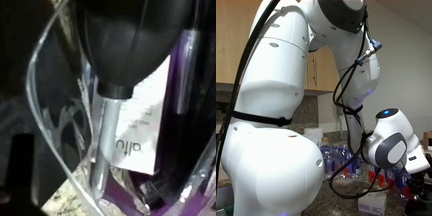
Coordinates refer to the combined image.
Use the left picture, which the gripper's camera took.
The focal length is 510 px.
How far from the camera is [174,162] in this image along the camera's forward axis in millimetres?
274

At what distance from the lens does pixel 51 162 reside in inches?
8.65

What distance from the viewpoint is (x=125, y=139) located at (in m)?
0.270

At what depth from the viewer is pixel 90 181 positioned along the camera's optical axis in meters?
0.255

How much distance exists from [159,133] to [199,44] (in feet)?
0.169

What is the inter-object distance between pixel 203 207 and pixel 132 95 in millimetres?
64

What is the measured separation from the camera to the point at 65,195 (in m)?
0.324

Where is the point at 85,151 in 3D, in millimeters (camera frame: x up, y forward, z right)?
(-21, 241, -11)

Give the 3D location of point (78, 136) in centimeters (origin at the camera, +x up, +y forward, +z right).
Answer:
(-1.3, 23.2, -1.4)

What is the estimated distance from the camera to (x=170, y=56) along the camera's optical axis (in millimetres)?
268

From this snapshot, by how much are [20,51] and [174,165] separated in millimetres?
115

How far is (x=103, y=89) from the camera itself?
241 millimetres

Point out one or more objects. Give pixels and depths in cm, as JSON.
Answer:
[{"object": "black bulb", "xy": [140, 4], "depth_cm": 22.0}]

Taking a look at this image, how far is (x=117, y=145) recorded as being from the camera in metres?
0.271
